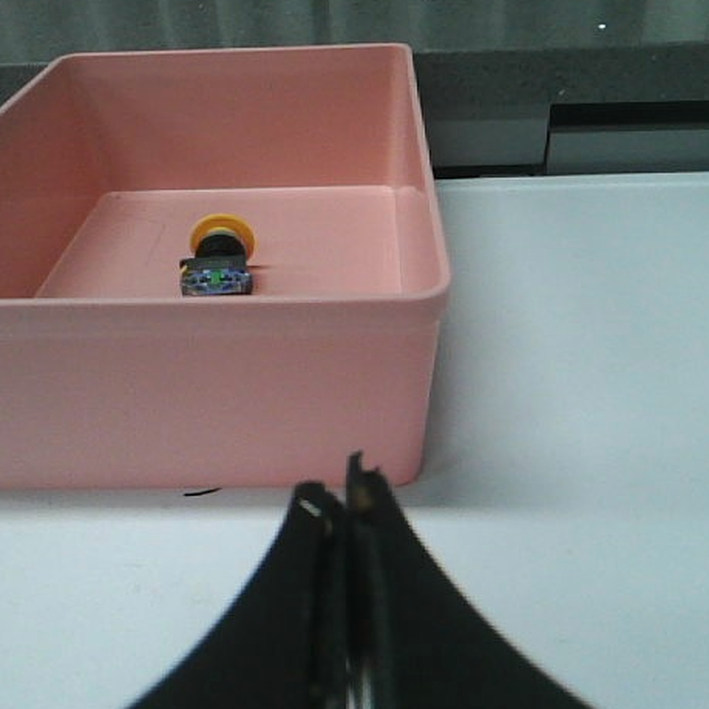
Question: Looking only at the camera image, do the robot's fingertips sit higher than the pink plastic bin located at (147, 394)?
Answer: no

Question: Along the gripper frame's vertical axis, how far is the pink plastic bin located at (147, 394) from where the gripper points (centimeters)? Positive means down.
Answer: 5.3

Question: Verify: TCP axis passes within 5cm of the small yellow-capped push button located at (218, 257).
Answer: no

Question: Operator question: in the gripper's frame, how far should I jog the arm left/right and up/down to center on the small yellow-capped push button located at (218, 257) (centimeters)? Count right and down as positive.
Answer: [-6.8, 4.1]

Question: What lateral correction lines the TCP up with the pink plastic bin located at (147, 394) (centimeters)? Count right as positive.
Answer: -7.3

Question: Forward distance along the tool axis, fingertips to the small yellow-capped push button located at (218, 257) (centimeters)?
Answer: 31.7

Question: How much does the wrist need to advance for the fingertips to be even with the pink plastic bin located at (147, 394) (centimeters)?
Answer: 16.2

